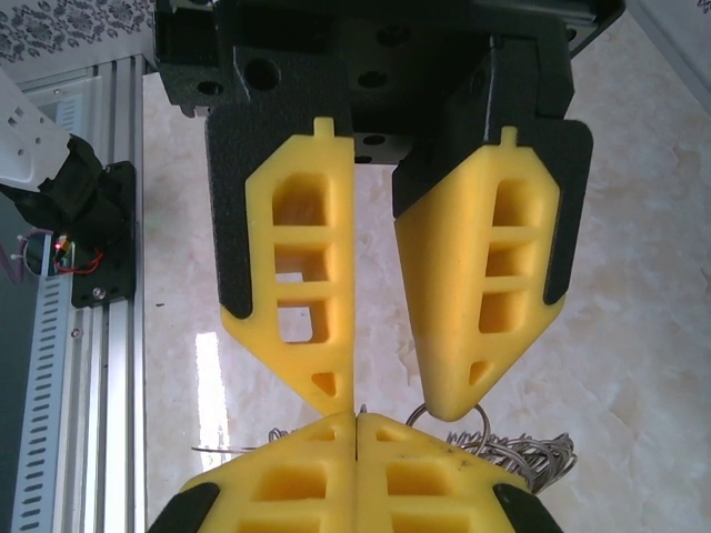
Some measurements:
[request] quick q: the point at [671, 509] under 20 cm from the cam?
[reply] no
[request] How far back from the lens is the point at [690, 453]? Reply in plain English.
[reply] The picture puts the point at [690, 453] at a depth of 37.9 cm.
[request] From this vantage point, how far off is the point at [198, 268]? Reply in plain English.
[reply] Relative to the camera, the point at [198, 268] sits at a depth of 50.6 cm.
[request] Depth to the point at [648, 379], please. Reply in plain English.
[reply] Looking through the camera, the point at [648, 379] is about 40.8 cm away.
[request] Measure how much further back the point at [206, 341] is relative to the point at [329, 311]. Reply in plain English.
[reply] Measured from the camera, the point at [206, 341] sits behind the point at [329, 311] by 37.8 cm.
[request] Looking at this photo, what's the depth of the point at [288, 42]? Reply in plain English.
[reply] From the viewpoint of this photo, the point at [288, 42] is 8.2 cm away.
